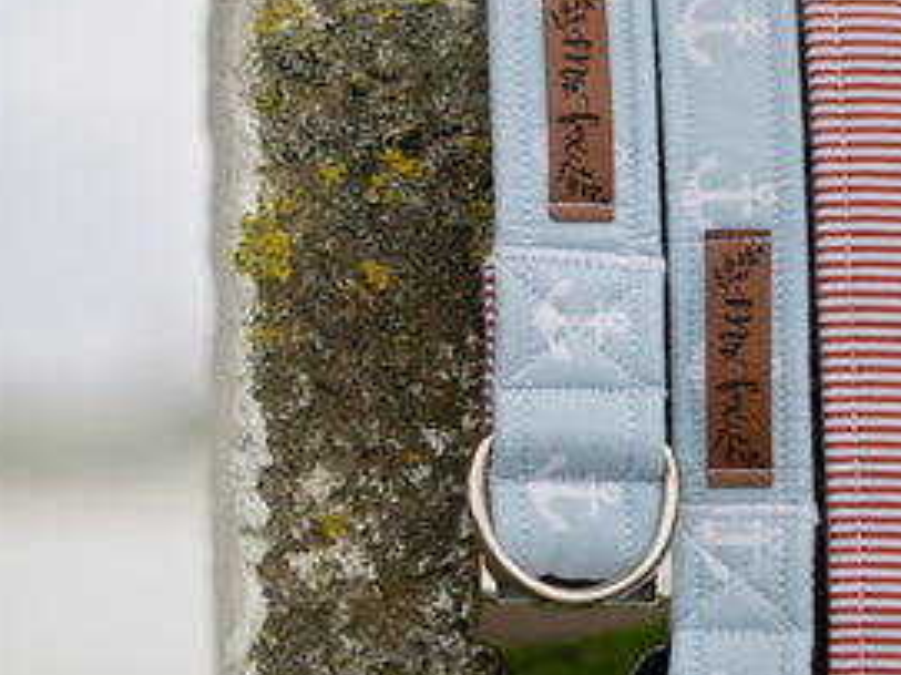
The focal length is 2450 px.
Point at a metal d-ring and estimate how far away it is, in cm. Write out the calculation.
Location: (546, 583)
Endpoints: (473, 533), (669, 546)
Apparent span = sqrt((669 - 473)^2 + (546 - 533)^2) = 196 px
True span ≈ 3.3 cm
Depth = focal length * true span / apparent span = 2450 * 3.3 / 196 = 41.2 cm
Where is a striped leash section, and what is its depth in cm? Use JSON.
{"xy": [882, 404], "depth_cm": 41.7}
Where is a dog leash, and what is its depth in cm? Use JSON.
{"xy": [736, 384], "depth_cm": 41.6}
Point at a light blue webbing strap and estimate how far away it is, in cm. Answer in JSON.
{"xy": [729, 294], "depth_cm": 41.7}
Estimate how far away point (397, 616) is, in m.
0.425
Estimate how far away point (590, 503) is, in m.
0.408
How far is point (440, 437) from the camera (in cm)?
42.5
